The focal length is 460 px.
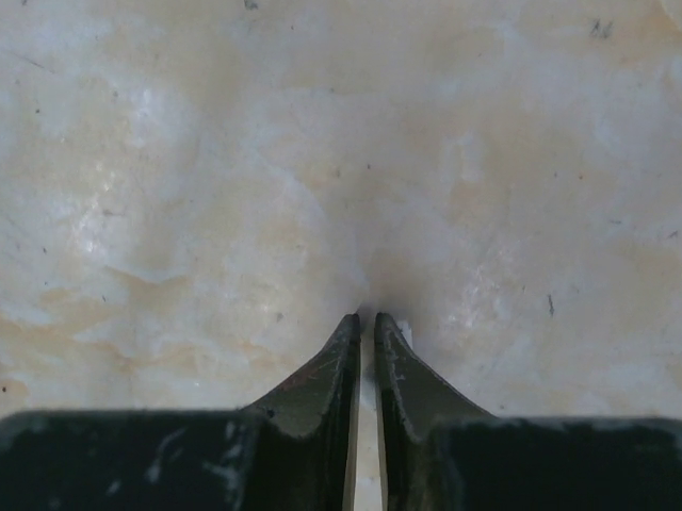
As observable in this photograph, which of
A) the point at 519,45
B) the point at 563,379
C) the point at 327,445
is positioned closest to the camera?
the point at 327,445

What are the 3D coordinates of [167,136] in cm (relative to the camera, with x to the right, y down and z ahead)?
(-5.2, -3.6, 14.3)

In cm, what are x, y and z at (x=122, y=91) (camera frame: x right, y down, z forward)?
(-6.4, -4.9, 14.1)

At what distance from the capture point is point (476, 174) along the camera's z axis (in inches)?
5.45

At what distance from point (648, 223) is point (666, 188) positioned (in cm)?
1.2

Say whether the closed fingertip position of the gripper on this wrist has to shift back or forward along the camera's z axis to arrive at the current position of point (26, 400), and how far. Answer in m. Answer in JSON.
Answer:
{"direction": "forward", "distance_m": 0.019}

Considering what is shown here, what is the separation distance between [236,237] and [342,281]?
36mm

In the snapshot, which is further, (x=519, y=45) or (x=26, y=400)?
(x=26, y=400)

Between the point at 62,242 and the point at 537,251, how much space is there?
0.151 metres

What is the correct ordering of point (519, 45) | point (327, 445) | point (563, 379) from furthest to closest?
point (563, 379)
point (519, 45)
point (327, 445)

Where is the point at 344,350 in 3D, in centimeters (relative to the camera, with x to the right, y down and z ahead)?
(0.1, 2.2, 10.8)

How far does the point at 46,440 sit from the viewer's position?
0.113 feet

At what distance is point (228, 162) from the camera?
0.144 metres

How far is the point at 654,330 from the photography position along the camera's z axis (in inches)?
5.71

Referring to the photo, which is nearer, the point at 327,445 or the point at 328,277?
the point at 327,445

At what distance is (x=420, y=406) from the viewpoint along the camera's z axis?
0.076 meters

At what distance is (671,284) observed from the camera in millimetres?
141

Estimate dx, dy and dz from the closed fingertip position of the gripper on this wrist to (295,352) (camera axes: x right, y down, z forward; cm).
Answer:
(-2.4, 1.1, 0.8)

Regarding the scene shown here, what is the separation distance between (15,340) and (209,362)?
65 mm

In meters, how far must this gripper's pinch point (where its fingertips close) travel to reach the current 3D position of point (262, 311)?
0.035

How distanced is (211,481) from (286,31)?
13.0 cm

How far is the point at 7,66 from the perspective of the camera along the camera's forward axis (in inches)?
5.60

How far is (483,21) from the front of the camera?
12.9 cm

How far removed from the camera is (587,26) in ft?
0.416

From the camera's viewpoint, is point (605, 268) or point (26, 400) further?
point (26, 400)

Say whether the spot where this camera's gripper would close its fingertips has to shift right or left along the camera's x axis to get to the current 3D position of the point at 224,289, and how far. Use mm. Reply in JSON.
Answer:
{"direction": "left", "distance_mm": 46}

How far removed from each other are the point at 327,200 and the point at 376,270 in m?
0.027
